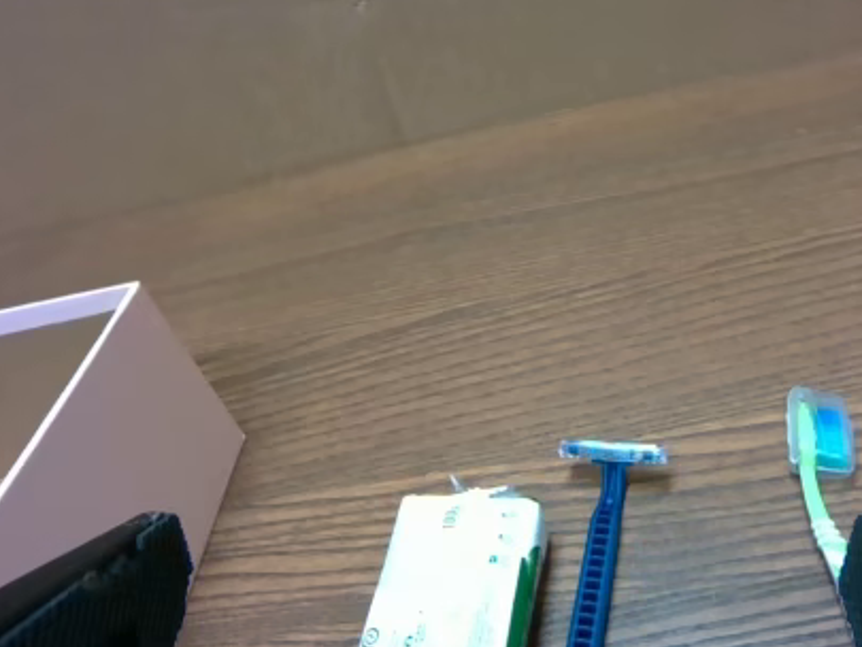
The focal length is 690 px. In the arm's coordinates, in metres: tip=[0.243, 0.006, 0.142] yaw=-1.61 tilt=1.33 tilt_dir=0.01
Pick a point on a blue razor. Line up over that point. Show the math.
Blue razor: pixel (618, 456)
Spot straight below the gripper: below the image
Error right in the image ≈ 0.016 m
Error up in the image ≈ 0.131 m
Image right, in the arm's axes = (cos(yaw), sin(yaw)) = (cos(-1.61), sin(-1.61)) = (-0.039, -0.999)
Image up, in the arm's axes = (-sin(yaw), cos(yaw)) = (0.999, -0.039)
Move = error right * image right + error up * image up = 0.016 * (-0.039, -0.999) + 0.131 * (0.999, -0.039) = (0.130, -0.021) m
Target = tip + move = (0.243, 0.006) + (0.130, -0.021) = (0.373, -0.015) m
Distance to move = sqrt(0.130^2 + (-0.021)^2) = 0.132 m
Already lined up (within 0.02 m)? 0.132 >= 0.02, so no
